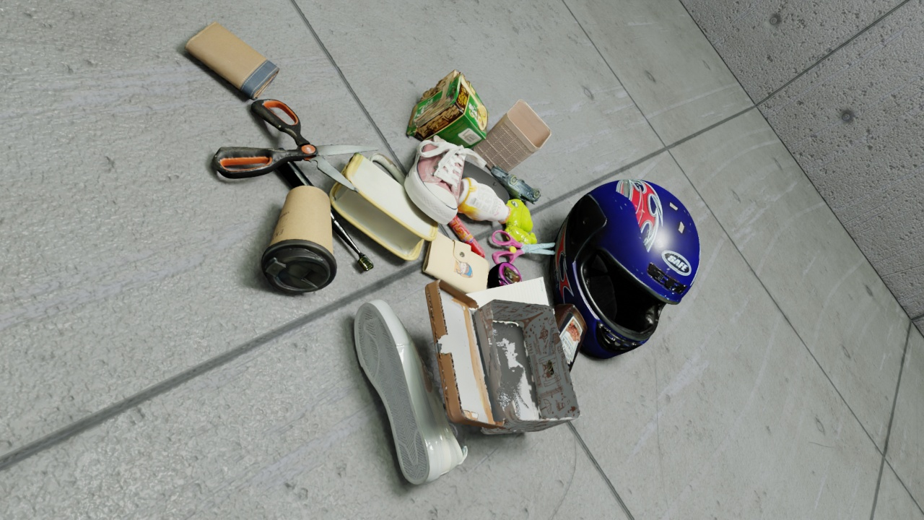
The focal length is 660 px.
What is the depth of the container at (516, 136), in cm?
125.3
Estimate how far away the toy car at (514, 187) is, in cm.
123.5
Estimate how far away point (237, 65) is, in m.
0.95
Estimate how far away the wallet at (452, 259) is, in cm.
106.0
